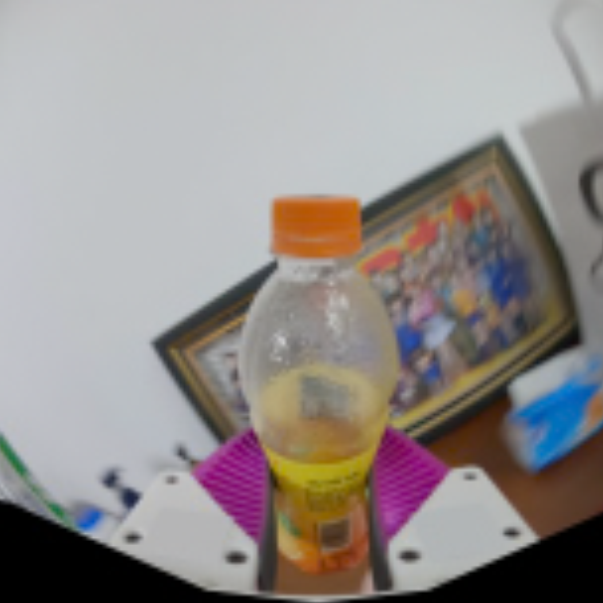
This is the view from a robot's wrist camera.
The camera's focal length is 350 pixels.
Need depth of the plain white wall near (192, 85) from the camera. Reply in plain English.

From the viewpoint of this photo, the plain white wall near (192, 85) is 0.458m away.

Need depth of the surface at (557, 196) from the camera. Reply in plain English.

From the viewpoint of this photo, the surface at (557, 196) is 0.303m away.

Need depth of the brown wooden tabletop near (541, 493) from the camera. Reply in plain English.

From the viewpoint of this photo, the brown wooden tabletop near (541, 493) is 0.274m away.

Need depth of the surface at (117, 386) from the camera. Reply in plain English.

From the viewpoint of this photo, the surface at (117, 386) is 0.580m away.

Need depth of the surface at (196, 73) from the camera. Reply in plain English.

From the viewpoint of this photo, the surface at (196, 73) is 0.454m away.

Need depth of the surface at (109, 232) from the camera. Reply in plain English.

From the viewpoint of this photo, the surface at (109, 232) is 0.515m away.

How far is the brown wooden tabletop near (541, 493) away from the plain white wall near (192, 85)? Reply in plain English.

The Euclidean distance from the brown wooden tabletop near (541, 493) to the plain white wall near (192, 85) measures 0.750m.

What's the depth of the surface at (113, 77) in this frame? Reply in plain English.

Measured from the camera, the surface at (113, 77) is 0.454m away.

